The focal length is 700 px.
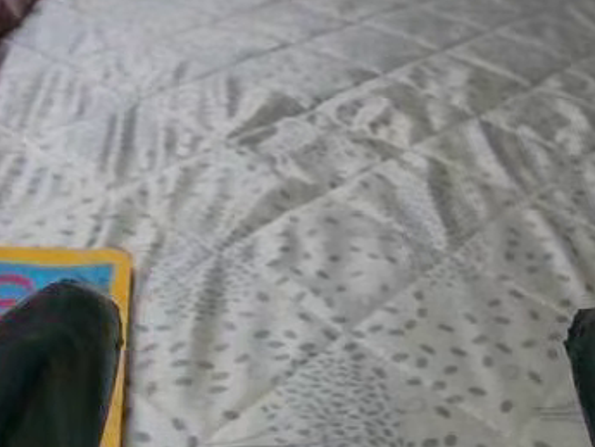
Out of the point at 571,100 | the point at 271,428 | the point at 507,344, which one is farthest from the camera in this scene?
the point at 571,100

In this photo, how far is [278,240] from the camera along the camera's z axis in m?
0.416

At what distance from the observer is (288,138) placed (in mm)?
523

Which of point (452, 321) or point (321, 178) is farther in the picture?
point (321, 178)

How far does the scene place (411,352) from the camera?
0.346 metres

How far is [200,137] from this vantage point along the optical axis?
51.2 cm

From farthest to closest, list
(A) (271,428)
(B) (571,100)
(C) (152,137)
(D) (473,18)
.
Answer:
(D) (473,18) → (B) (571,100) → (C) (152,137) → (A) (271,428)

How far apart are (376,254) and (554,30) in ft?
1.578

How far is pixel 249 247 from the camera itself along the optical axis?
1.343 ft

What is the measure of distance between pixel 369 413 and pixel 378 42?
1.527ft

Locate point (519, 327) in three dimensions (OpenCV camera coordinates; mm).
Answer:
(117, 55, 368)

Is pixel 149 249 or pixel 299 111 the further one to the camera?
pixel 299 111

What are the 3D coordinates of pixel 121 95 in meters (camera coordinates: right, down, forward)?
(-0.137, -0.098, 0.557)

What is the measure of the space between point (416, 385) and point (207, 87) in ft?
1.122

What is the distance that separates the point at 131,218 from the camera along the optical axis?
0.425 metres

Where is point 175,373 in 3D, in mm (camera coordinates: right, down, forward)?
(-57, 70, 325)

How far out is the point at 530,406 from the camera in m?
0.322

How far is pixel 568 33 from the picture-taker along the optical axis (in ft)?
2.530

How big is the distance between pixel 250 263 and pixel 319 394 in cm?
10.3

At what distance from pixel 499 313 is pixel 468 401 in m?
0.070

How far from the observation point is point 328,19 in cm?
73.9

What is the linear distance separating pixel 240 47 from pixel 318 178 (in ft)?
0.757

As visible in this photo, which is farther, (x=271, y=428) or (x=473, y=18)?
(x=473, y=18)
